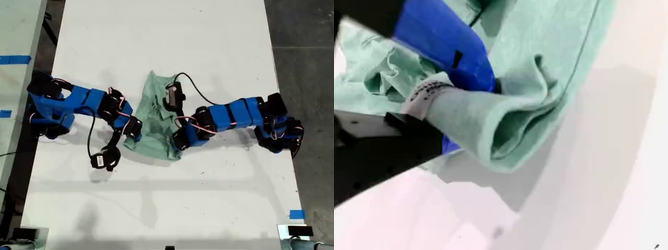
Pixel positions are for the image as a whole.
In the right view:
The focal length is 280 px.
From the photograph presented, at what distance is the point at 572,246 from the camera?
13.9cm

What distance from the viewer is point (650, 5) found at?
0.150m

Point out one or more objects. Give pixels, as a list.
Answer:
- small white label (422, 94)
- tshirt (547, 30)

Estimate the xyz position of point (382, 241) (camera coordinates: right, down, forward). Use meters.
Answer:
(-0.093, 0.092, 0.218)

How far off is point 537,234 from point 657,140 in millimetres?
79

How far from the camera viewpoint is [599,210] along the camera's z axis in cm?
13.7

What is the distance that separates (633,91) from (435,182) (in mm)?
143

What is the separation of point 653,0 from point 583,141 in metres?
0.084

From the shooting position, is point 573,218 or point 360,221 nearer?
point 573,218

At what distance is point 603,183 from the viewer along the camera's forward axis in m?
0.139

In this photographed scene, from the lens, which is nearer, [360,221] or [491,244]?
[491,244]

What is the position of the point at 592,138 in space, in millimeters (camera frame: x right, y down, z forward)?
(49, 8, 148)

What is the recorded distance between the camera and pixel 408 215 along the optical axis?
0.690ft

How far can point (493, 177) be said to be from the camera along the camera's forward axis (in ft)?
0.580

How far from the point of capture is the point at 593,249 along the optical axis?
0.133m

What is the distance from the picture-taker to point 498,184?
6.82 inches

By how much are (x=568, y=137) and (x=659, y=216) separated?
59 millimetres

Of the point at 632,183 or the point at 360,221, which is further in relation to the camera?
the point at 360,221
